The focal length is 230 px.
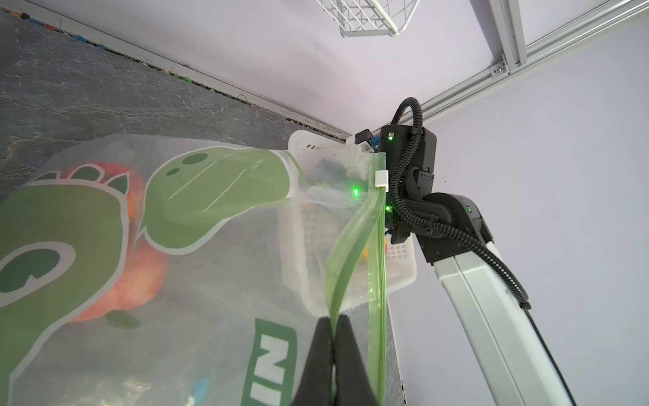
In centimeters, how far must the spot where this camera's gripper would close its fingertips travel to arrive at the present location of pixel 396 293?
61.0

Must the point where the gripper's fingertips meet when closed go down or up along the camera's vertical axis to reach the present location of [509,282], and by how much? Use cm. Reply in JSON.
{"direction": "down", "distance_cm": 2.2}

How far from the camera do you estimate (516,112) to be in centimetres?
49.1

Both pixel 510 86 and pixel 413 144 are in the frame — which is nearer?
pixel 413 144

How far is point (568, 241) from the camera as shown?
17.12 inches

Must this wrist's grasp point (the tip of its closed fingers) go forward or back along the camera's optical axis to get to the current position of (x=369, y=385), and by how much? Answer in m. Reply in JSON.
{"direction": "back", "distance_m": 0.031}

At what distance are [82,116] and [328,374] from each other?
0.37 metres

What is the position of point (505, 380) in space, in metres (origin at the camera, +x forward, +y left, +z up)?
(0.198, -0.156, -0.148)

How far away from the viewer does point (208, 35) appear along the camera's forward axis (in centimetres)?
34.6

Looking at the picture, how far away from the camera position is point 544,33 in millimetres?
432

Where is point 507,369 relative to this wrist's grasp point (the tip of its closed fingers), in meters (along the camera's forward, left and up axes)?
(0.103, -0.157, -0.088)

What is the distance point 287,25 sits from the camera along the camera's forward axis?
352mm

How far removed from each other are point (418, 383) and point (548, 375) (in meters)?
0.52

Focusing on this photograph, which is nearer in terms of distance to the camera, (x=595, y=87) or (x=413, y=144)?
(x=413, y=144)

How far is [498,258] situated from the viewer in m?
0.21

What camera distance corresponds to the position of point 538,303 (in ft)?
1.50

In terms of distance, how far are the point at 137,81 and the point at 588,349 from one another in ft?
2.78

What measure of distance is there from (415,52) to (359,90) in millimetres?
129

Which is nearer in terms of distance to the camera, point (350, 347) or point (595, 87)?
point (350, 347)

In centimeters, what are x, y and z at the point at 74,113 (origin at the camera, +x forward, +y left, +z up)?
(25.9, 28.8, 9.2)

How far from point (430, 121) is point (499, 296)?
505mm

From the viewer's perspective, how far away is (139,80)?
1.024 feet

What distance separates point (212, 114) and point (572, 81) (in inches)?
26.28

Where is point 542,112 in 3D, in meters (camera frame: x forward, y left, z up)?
(0.462, -0.439, 0.167)

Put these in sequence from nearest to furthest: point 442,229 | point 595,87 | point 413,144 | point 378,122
point 442,229 < point 413,144 < point 595,87 < point 378,122

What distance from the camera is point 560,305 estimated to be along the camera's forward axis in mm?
438

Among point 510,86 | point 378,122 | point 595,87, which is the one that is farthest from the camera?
point 378,122
